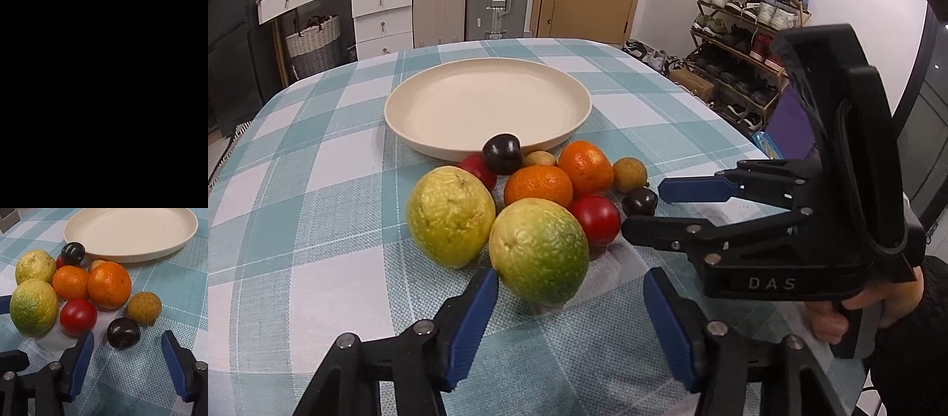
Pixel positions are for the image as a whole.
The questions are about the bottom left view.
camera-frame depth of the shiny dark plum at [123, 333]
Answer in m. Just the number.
0.121

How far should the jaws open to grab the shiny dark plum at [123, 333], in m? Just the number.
0.027

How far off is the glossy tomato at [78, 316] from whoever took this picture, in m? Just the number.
0.129

